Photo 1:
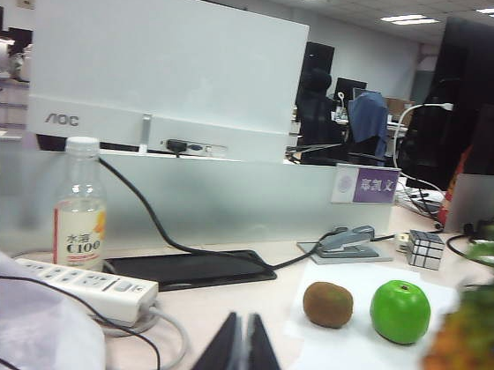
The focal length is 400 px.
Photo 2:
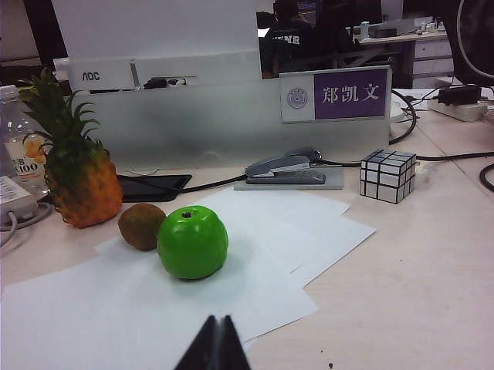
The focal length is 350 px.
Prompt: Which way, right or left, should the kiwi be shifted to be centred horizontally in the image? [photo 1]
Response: left

